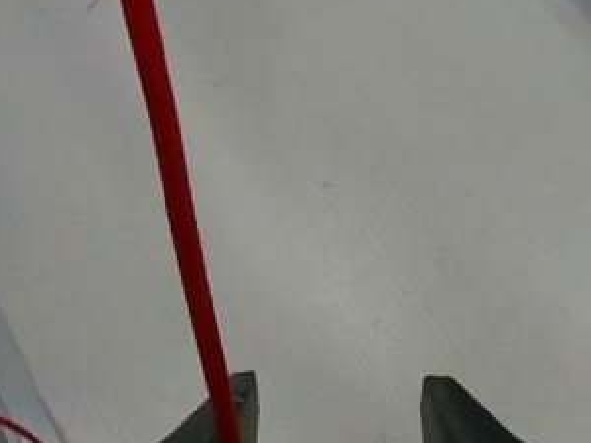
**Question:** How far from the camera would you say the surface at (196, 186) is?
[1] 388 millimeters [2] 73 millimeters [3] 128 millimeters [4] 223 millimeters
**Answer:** 1

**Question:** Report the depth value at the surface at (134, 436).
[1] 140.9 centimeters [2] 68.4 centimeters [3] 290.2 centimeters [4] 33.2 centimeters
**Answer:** 4

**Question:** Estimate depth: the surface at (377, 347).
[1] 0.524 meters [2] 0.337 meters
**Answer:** 2

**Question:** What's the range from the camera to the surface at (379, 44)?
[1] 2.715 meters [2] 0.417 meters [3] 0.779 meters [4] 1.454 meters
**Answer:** 2

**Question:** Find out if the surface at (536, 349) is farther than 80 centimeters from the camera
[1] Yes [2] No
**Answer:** 2

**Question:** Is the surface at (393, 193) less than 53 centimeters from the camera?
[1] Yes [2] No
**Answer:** 1

